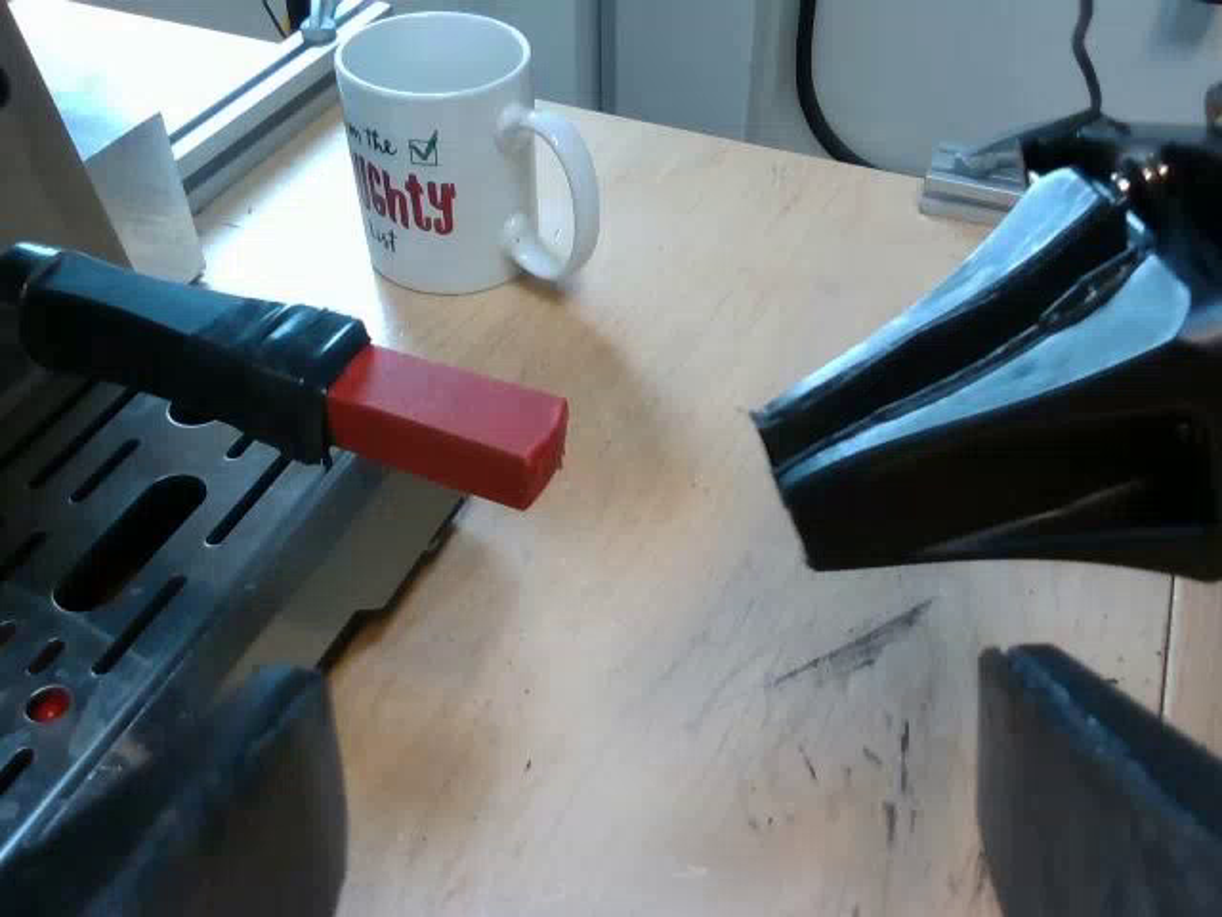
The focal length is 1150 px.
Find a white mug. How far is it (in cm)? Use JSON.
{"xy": [443, 119], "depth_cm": 46.3}
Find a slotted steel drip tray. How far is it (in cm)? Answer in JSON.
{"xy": [176, 558], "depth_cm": 33.1}
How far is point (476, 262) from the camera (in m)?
0.51
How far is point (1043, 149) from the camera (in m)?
0.25
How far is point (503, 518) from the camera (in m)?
0.42
